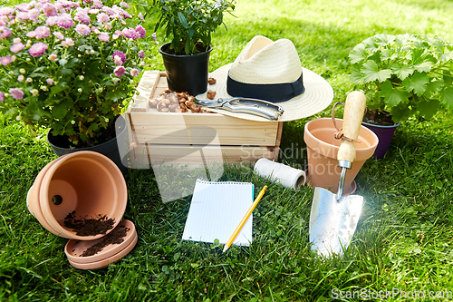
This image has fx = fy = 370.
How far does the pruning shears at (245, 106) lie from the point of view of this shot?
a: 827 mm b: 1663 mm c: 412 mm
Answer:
a: 827 mm
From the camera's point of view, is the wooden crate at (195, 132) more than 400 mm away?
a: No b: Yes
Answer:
b: Yes
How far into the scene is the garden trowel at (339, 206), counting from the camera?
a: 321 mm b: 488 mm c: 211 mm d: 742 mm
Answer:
d: 742 mm
